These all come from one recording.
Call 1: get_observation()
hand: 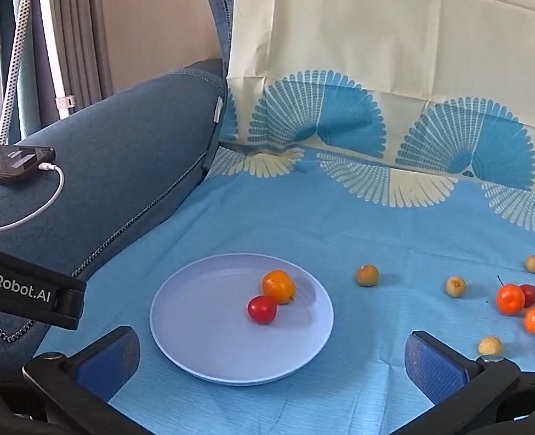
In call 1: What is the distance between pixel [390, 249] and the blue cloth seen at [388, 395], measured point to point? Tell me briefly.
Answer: About 9.5 inches, straight-line.
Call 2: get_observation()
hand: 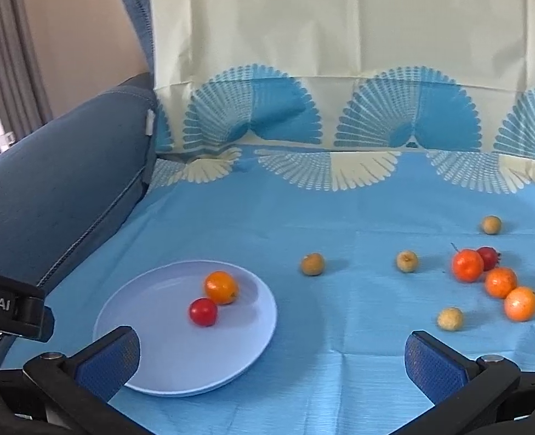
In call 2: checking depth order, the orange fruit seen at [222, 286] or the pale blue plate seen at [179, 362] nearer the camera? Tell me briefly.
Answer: The pale blue plate.
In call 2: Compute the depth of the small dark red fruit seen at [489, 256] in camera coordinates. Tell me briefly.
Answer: About 17.0 inches from the camera.
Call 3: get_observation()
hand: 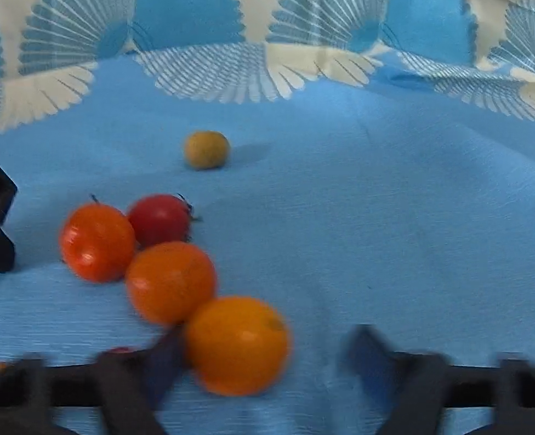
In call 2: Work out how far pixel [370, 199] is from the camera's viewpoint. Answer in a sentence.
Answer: The camera is 23.7 inches from pixel [370, 199].
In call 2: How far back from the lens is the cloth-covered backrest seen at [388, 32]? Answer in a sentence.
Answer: The camera is 24.9 inches from the cloth-covered backrest seen at [388, 32].
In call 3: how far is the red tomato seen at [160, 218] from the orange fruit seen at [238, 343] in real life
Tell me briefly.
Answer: Somewhere around 3.6 inches.
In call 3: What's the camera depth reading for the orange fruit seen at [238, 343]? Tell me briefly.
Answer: 4.8 inches, roughly.
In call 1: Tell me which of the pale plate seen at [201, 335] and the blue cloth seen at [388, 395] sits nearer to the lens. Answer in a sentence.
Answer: The blue cloth is in front.
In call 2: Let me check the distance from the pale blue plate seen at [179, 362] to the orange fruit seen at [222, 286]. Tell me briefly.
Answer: ~3.8 inches
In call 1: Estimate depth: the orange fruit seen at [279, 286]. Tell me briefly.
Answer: Roughly 17.8 inches from the viewpoint.
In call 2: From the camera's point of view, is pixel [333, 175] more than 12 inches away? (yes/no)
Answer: yes
